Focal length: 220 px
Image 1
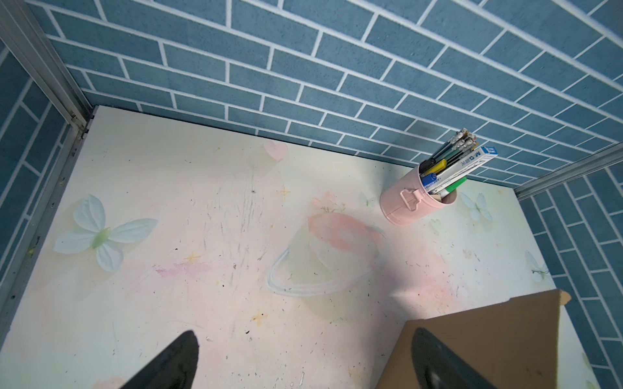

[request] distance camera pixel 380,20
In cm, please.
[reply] approx. 30.6 cm
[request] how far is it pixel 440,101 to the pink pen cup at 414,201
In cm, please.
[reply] approx. 19.0 cm
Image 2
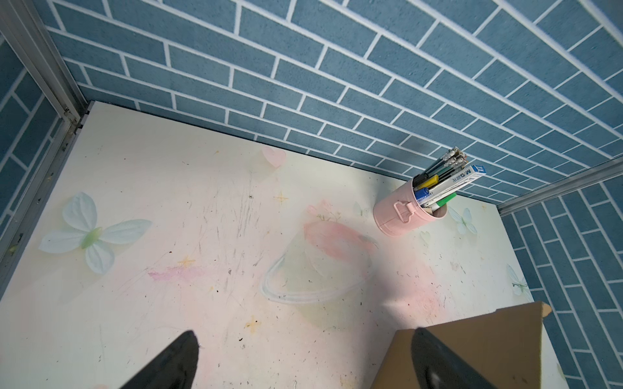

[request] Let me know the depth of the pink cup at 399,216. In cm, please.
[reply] approx. 46.2 cm
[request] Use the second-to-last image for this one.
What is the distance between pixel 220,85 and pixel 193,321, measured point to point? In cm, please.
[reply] approx. 36.6 cm
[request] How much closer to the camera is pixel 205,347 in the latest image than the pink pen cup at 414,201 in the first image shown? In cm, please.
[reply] 12.2 cm
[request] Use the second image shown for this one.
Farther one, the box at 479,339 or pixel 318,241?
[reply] pixel 318,241
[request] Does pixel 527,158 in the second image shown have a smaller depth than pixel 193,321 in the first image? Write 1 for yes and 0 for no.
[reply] 0
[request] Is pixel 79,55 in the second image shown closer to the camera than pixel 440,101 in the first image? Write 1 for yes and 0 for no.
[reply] 1
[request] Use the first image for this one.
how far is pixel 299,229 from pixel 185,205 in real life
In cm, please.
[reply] approx. 20.6 cm
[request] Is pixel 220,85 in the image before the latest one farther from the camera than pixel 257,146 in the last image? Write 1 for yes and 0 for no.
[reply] 0
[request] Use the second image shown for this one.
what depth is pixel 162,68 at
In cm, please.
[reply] approx. 35.3 cm
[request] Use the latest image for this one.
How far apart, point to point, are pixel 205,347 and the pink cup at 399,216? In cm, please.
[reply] approx. 41.2 cm
